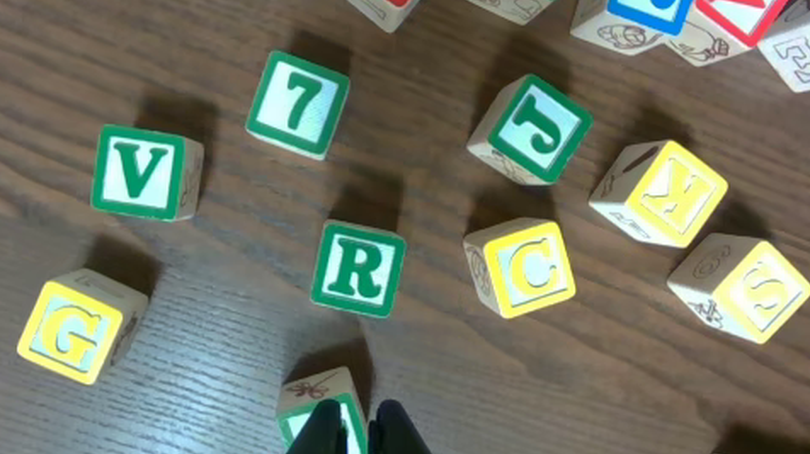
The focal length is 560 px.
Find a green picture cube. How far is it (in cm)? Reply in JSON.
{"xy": [147, 182], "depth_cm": 19.2}
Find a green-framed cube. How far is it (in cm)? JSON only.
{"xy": [298, 107], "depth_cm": 19.3}
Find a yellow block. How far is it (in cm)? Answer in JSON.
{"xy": [531, 279], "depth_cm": 20.2}
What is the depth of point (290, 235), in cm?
22.7
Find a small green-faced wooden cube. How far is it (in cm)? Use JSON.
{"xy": [327, 386], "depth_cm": 21.5}
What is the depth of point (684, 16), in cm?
19.7
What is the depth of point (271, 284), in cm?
22.8
